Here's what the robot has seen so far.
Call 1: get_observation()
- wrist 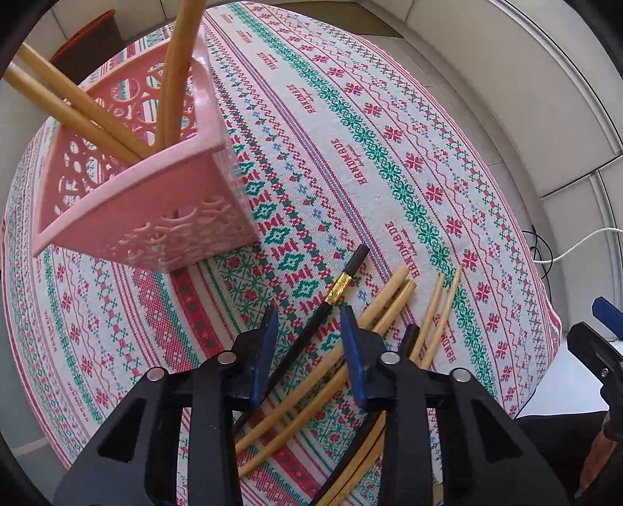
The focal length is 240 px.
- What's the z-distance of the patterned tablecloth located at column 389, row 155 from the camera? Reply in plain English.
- From where the picture was taken, the patterned tablecloth located at column 389, row 155 is about 6.4 inches away.
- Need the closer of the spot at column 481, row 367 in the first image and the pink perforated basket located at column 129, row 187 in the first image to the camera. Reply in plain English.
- For the spot at column 481, row 367 in the first image versus the pink perforated basket located at column 129, row 187 in the first image, closer to the camera is the pink perforated basket located at column 129, row 187 in the first image.
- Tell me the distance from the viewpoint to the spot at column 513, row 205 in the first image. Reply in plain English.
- Looking through the camera, the spot at column 513, row 205 in the first image is about 18.9 inches away.
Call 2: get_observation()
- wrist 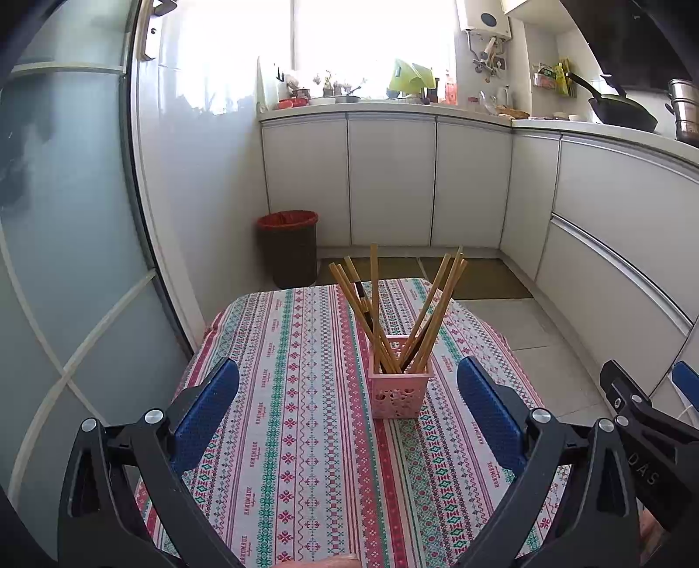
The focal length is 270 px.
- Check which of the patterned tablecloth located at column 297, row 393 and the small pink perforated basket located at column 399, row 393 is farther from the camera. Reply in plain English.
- When the patterned tablecloth located at column 297, row 393 and the small pink perforated basket located at column 399, row 393 are compared by camera distance, the farther is the patterned tablecloth.
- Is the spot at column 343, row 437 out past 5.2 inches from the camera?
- Yep
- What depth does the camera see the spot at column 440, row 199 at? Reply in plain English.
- The range from the camera to the spot at column 440, row 199 is 46.7 inches.
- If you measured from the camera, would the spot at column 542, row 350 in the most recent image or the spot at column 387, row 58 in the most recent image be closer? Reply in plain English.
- Of the spot at column 387, row 58 in the most recent image and the spot at column 542, row 350 in the most recent image, the one nearer the lens is the spot at column 542, row 350 in the most recent image.
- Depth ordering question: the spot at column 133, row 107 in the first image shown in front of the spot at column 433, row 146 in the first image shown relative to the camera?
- Yep
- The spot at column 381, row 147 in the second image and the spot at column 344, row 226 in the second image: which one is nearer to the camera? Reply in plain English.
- For the spot at column 381, row 147 in the second image versus the spot at column 344, row 226 in the second image, closer to the camera is the spot at column 381, row 147 in the second image.
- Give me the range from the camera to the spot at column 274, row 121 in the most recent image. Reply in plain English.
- The spot at column 274, row 121 in the most recent image sits 40.3 inches from the camera.
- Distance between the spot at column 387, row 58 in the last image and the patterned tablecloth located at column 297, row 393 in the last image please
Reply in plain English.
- The Euclidean distance from the spot at column 387, row 58 in the last image to the patterned tablecloth located at column 297, row 393 in the last image measures 74.4 inches.
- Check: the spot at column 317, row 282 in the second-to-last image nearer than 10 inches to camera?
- Yep
